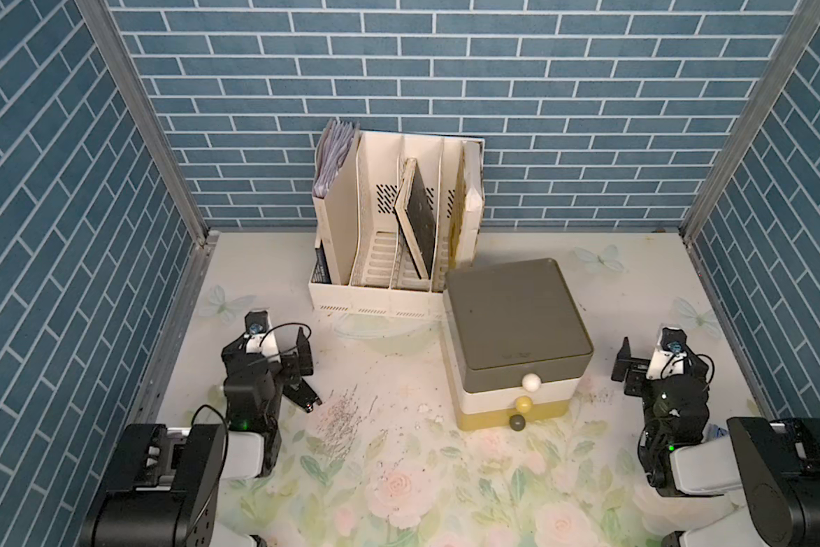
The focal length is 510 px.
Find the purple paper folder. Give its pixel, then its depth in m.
(340, 136), 0.975 m
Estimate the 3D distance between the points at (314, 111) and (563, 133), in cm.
51.0
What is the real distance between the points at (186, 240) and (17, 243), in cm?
52.7
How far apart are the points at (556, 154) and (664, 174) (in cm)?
25.9
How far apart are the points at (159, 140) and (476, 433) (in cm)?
85.3
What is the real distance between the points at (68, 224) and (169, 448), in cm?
49.8
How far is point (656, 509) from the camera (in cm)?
84.1
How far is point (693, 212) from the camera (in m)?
1.233
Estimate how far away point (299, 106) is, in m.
1.017
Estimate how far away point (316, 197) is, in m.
0.862
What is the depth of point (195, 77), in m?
0.974
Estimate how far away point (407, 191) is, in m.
1.010
